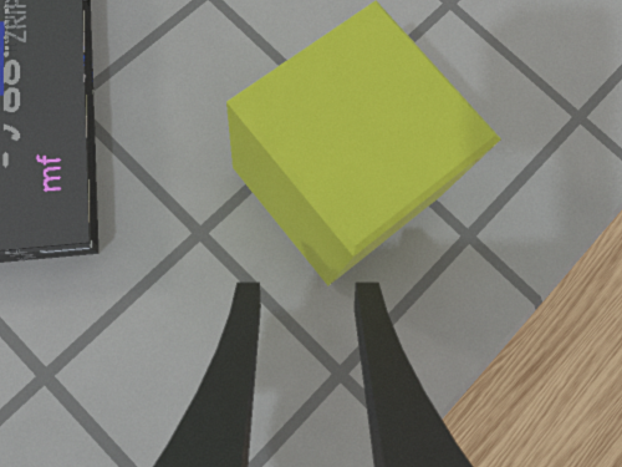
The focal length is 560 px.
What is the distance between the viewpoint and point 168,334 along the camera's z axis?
154mm

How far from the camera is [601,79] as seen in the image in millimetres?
188

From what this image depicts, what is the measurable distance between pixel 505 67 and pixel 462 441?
0.889 meters

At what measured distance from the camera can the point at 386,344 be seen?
0.327 ft

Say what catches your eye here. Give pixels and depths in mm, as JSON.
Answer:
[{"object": "block", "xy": [352, 140], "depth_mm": 125}]

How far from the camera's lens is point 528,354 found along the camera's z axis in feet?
3.284

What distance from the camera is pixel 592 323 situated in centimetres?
102.7

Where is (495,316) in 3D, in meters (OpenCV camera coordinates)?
(0.054, 0.024, 0.165)

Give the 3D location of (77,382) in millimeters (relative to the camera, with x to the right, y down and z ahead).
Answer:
(-63, 40, 149)

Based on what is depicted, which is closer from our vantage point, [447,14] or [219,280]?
[219,280]

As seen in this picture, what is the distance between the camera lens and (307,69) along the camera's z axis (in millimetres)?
128

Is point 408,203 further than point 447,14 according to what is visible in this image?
No

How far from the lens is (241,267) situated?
0.161 meters

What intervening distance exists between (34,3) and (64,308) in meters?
0.089

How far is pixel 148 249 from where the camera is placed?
159mm

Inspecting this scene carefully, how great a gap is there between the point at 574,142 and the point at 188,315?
131 millimetres

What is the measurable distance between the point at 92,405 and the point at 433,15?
159 millimetres
